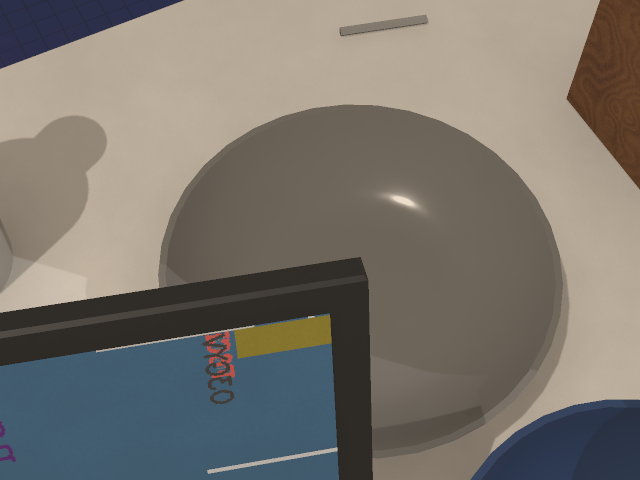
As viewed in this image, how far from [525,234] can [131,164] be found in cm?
18.7

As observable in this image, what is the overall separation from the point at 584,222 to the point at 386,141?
0.099 meters

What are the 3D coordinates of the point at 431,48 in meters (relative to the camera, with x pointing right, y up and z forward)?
(0.057, 0.098, 0.553)

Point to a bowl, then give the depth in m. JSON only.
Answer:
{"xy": [414, 242], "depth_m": 0.489}

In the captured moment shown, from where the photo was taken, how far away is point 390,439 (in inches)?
16.55

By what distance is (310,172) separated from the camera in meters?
0.495

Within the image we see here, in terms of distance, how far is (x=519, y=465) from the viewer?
0.402m

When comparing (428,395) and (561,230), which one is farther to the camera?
(561,230)

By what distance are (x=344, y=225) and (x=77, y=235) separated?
0.399ft

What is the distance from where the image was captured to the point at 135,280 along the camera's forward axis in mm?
481

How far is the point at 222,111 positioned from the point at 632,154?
0.196 m

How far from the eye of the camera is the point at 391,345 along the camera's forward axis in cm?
46.2

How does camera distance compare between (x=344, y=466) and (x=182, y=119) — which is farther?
(x=182, y=119)

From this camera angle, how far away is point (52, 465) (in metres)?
0.255

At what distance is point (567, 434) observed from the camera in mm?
405

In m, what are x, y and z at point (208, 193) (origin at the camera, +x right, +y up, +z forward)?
(-0.049, 0.020, 0.473)

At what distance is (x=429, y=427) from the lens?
0.425m

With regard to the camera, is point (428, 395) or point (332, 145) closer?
point (428, 395)
